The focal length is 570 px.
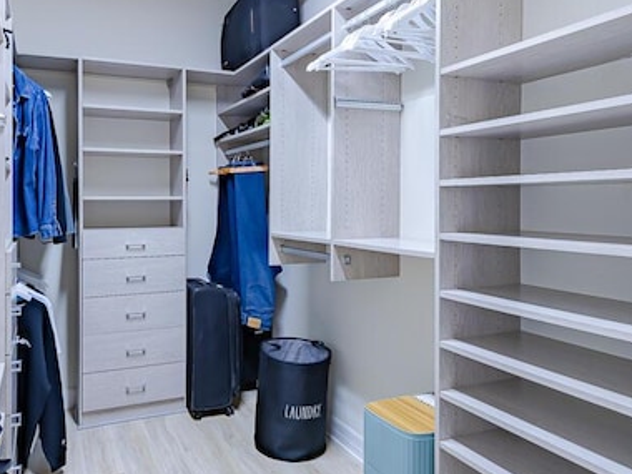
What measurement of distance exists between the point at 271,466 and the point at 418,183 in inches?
60.0

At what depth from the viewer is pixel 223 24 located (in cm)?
380

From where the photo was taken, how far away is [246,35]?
3.35 metres

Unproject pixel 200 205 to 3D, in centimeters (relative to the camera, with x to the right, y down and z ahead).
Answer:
(-80, -21, 388)

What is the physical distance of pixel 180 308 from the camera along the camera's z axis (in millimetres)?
3348

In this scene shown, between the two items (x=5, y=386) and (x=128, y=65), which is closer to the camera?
(x=5, y=386)

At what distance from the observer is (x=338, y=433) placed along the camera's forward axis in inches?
120

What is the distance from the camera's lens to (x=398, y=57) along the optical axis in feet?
7.66

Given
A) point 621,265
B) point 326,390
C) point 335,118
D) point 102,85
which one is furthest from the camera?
point 102,85

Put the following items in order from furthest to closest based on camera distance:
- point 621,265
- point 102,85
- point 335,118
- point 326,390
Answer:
point 102,85, point 326,390, point 335,118, point 621,265

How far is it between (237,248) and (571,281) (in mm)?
2101

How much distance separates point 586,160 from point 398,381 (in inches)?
51.7

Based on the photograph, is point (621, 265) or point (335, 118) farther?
point (335, 118)

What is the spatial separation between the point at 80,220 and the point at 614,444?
9.10ft

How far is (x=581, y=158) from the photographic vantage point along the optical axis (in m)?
1.76

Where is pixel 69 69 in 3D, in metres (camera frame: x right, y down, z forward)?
(-1.52, -1.03, 3.45)

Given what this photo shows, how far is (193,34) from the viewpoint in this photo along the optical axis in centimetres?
382

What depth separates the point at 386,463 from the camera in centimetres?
188

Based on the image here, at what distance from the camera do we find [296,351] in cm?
303

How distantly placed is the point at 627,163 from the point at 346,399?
189 cm

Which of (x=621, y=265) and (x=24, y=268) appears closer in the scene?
(x=621, y=265)

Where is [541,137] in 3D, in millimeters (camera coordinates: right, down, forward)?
(702, -308, 1872)

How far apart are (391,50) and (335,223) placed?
71 centimetres
